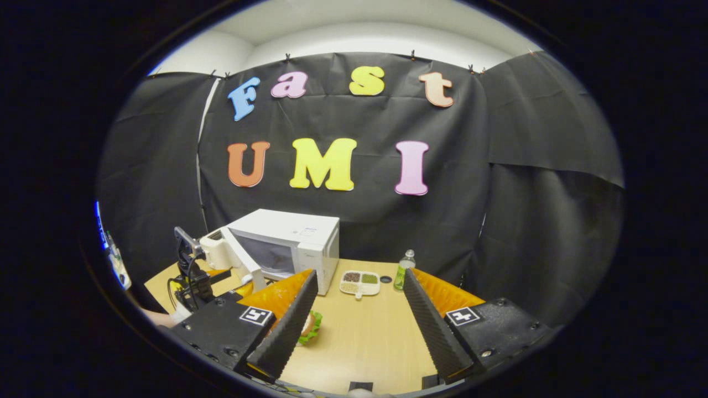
Q1. From the camera, how far is point (422,154)?
A1. Approx. 32.1 inches

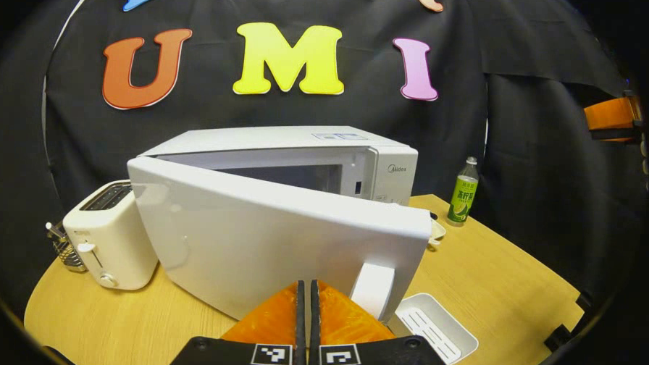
Q2. From the camera, how far is point (269,136)?
A2. Approx. 14.5 inches

